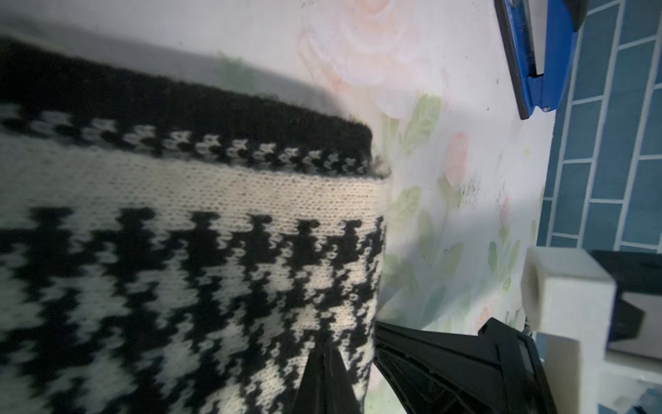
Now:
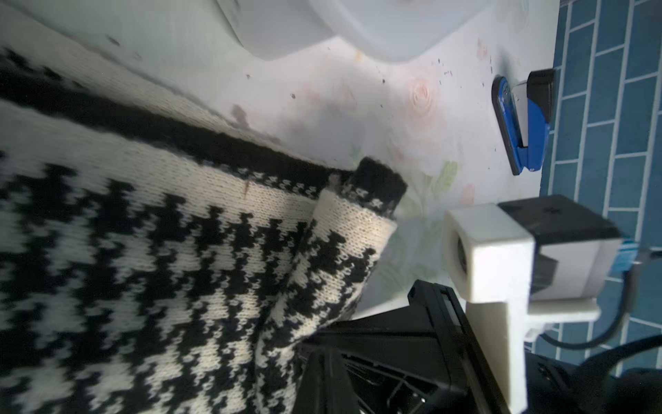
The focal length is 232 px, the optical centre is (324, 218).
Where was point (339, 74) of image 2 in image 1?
out of view
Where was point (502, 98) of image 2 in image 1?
[509, 0]
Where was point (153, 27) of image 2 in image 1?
out of view
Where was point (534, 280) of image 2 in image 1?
moved
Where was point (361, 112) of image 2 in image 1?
out of view
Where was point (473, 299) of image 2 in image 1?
moved
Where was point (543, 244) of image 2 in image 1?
moved
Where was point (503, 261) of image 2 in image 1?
moved
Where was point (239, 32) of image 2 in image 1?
out of view
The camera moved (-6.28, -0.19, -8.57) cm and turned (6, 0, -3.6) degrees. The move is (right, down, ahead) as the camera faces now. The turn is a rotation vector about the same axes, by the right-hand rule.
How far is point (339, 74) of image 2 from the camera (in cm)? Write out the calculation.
In image 1: out of view, so can't triangulate
Depth by eye ≈ 17.5 cm
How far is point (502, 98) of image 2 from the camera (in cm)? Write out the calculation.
In image 1: (509, 0)
Lens distortion: small, but non-square pixels can throw off triangulation
Depth by eye ≈ 31.6 cm
